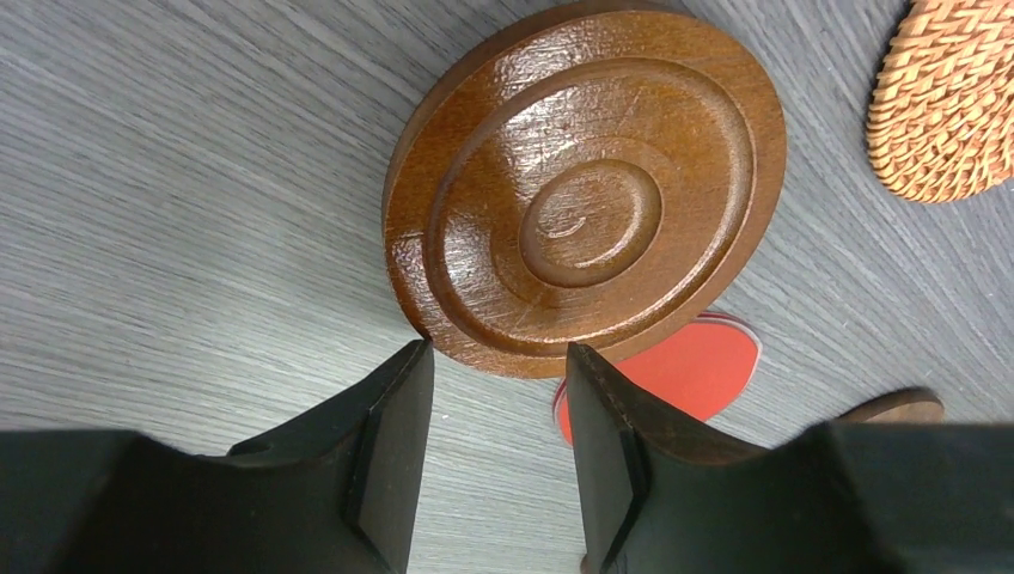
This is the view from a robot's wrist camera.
From this vantage point, how far off is the red coaster near (x=695, y=370)? Answer: About 8.0 inches.
Before I do anything, I need to know how wide the grooved coaster near (x=582, y=188) is. Answer: About 4.0 inches.
How long would a straight line from the red coaster near (x=695, y=370) to the grooved coaster near (x=582, y=188) be? Answer: About 4.4 inches.
